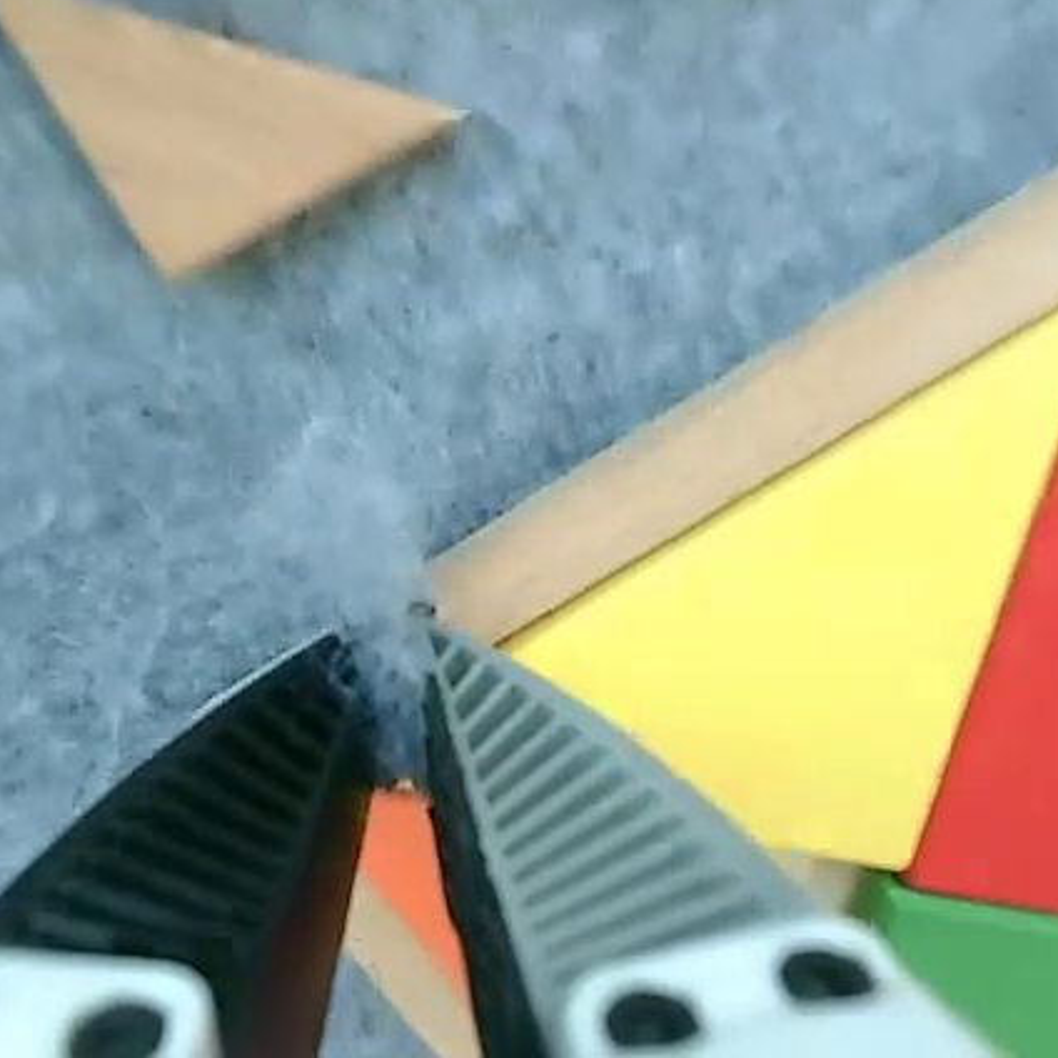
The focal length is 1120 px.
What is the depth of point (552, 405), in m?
0.121
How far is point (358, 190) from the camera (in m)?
0.114
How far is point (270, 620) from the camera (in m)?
0.132
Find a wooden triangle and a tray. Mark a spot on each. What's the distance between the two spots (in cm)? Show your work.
Wooden triangle: pixel (210, 126), depth ≈ 11.0 cm
Tray: pixel (797, 397), depth ≈ 11.0 cm
Difference across the image ≈ 6.3 cm
Depth difference = 11.0 − 11.0 = 0.0 cm
Total distance = √(difference across the image² + depth difference²) = √(6.3² + 0.0²) = 6.3 cm
